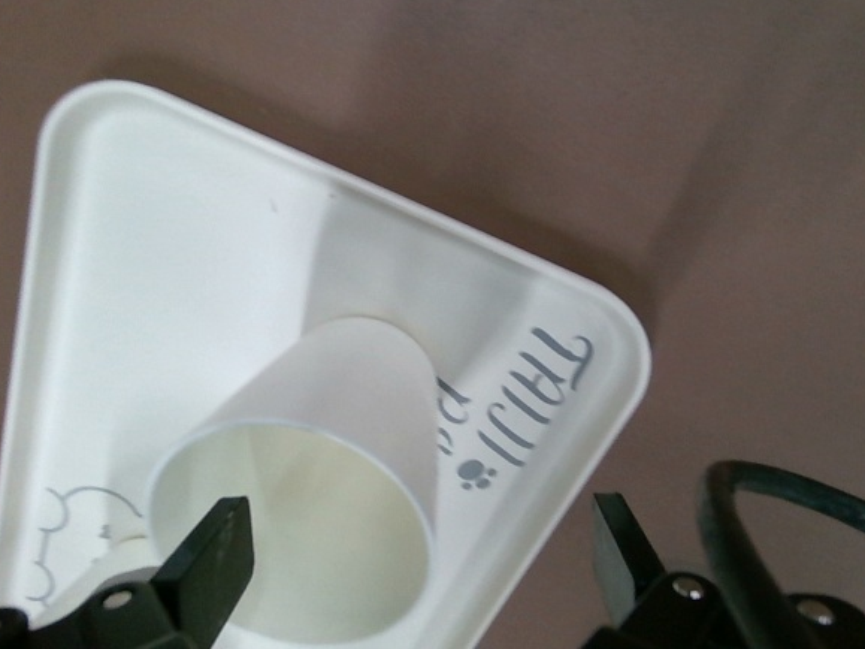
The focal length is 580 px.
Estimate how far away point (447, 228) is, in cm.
19.3
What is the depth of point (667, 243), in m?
0.196
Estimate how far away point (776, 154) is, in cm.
18.2
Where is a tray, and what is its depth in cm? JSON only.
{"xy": [191, 241], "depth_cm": 20.8}
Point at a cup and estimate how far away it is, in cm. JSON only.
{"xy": [338, 510], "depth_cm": 19.1}
